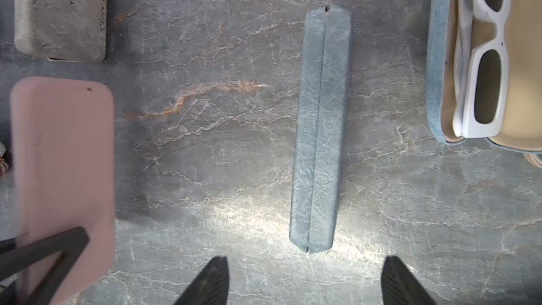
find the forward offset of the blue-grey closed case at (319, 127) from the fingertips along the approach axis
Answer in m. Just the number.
0.105
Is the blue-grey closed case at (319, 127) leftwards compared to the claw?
no
